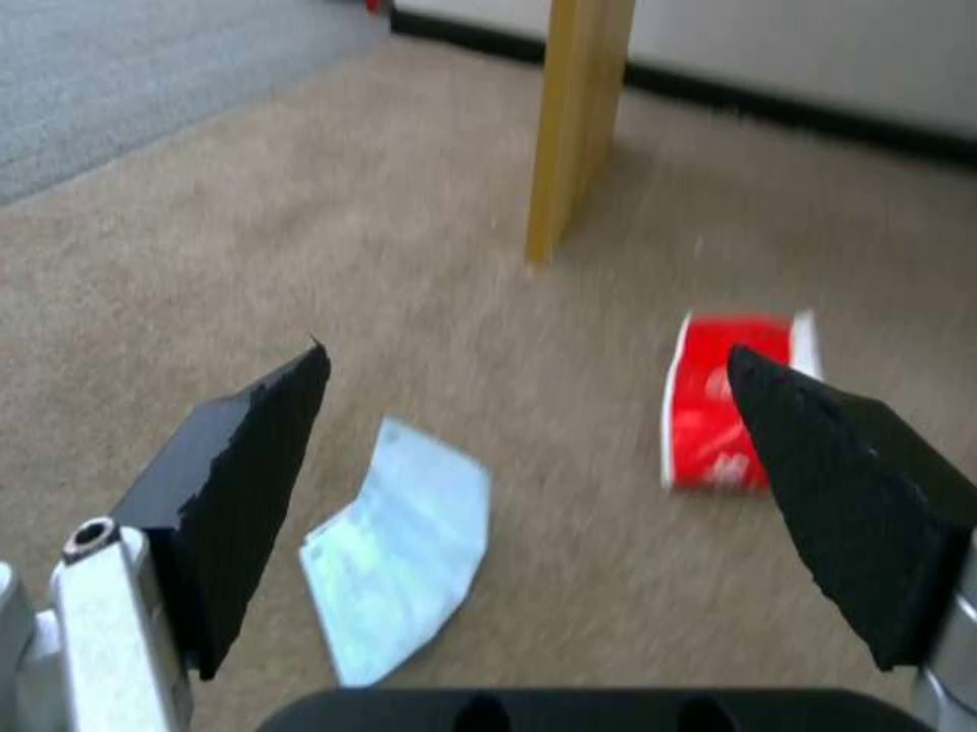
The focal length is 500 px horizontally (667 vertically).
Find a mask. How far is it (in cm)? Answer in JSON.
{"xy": [397, 559], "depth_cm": 29.0}
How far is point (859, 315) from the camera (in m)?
0.53
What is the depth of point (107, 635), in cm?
6.1
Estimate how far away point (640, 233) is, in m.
0.59
